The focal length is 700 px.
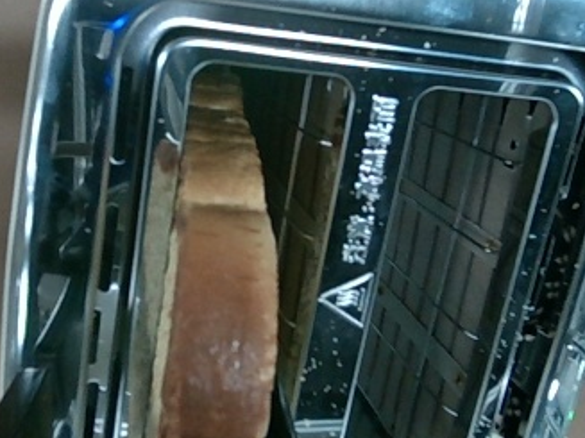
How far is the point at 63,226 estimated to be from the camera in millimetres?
147

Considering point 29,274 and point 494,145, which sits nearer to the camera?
point 29,274

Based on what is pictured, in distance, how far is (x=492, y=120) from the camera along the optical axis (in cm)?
18.6

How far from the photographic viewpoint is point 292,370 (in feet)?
0.60

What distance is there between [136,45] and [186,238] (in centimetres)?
4.3

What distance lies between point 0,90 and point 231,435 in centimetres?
23.5

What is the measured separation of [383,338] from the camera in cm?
22.2

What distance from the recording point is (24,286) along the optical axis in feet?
0.49

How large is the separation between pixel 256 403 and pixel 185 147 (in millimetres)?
57

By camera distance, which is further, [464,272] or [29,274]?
[464,272]

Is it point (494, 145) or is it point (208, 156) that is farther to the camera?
point (494, 145)

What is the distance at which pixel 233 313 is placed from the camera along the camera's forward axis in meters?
0.12

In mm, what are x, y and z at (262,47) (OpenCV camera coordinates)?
(-6, -36, 143)

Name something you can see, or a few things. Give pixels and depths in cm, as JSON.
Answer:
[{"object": "bread slice", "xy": [211, 335], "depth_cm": 11.8}]

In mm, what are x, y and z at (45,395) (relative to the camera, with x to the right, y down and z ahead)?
(-55, 40, 154)

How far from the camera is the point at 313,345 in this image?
177 mm

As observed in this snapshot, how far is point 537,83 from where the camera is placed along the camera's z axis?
0.17 metres

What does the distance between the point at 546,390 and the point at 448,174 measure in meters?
0.06
